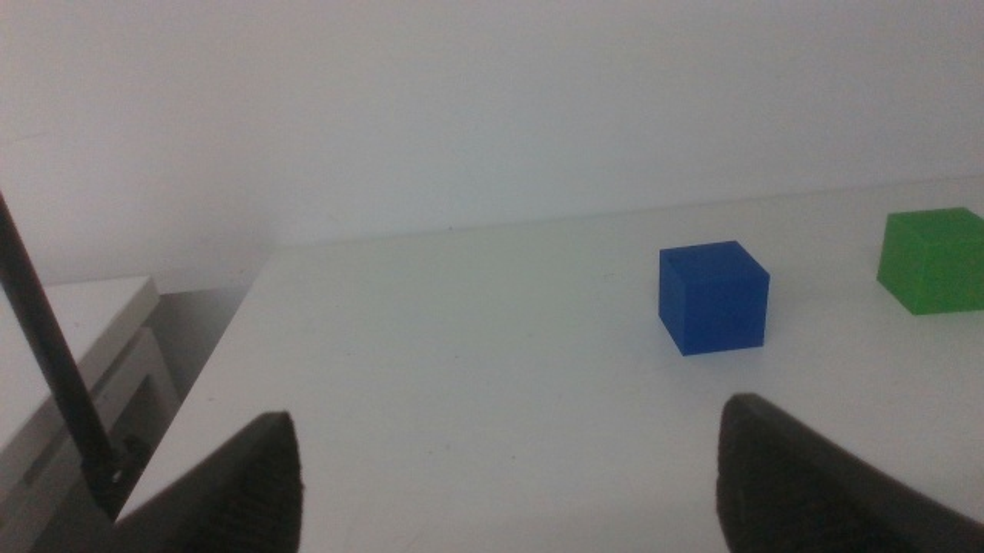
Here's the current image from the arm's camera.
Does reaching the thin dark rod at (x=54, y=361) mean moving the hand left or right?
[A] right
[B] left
B

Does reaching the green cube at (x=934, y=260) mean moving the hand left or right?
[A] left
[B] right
B

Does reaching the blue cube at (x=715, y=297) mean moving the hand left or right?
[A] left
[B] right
B

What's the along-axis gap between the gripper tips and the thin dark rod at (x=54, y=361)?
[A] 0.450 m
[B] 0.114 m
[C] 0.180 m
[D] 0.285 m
D

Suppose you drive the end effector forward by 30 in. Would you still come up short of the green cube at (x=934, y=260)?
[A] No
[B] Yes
A

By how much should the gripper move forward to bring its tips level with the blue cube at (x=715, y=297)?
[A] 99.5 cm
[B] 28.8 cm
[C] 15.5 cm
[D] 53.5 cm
B

